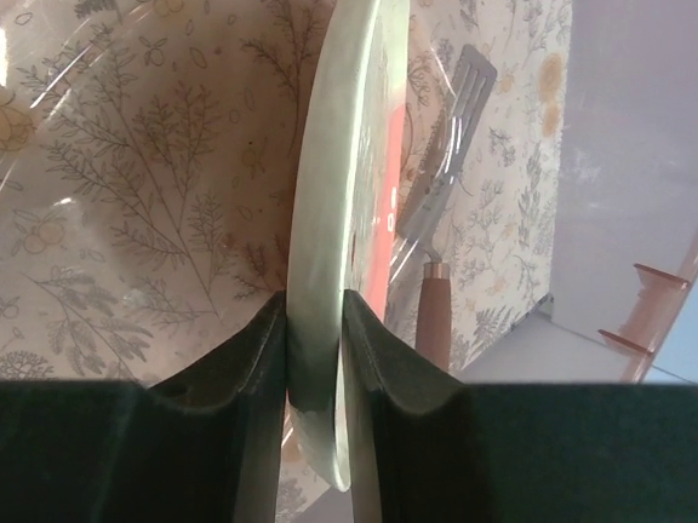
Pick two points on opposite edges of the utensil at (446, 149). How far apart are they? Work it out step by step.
True size ~ 20.4 cm
Opposite edges: (415, 335), (463, 48)
Size in the image = sqrt((463 - 415)**2 + (335 - 48)**2) = 291 px
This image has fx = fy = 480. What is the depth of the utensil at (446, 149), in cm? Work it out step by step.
Distance = focal length * true size / size in the image = 480 * 20.4 / 291 = 33.6 cm
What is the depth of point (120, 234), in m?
0.21
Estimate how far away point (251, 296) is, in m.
0.27
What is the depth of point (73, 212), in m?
0.20
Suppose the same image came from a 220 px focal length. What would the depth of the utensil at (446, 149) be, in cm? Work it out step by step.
Distance = focal length * true size / size in the image = 220 * 20.4 / 291 = 15.4 cm
